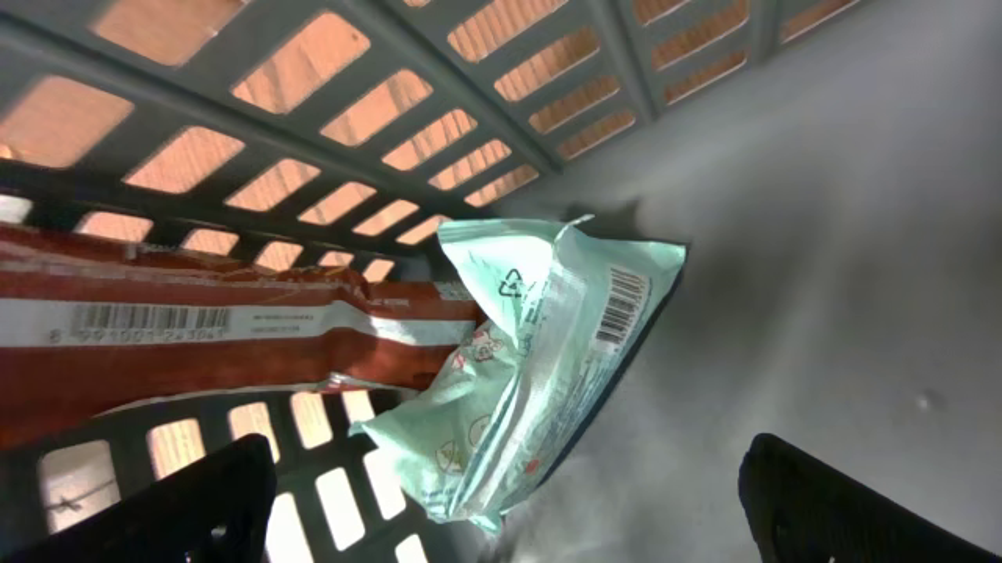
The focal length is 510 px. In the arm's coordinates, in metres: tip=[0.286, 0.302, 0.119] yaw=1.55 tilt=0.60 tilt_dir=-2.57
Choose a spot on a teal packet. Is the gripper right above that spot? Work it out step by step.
Teal packet: pixel (569, 288)
Going straight down, the gripper lands at: (580, 395)
Offset right in the image ≈ -0.002 m
Offset up in the image ≈ 0.034 m
Image right, in the arm's axes = (cos(yaw), sin(yaw)) = (cos(1.55), sin(1.55)) = (0.021, 1.000)
Image up, in the arm's axes = (-sin(yaw), cos(yaw)) = (-1.000, 0.021)
Move = offset right × image right + offset up × image up = -0.002 × (0.021, 1.000) + 0.034 × (-1.000, 0.021) = (-0.034, -0.001) m
New position = tip + move = (0.286, 0.302) + (-0.034, -0.001) = (0.252, 0.301) m
Length of the move = √((-0.034)² + (-0.001)²) = 0.034 m
Lined up (within 0.02 m)? 0.034 ≥ 0.02, so no
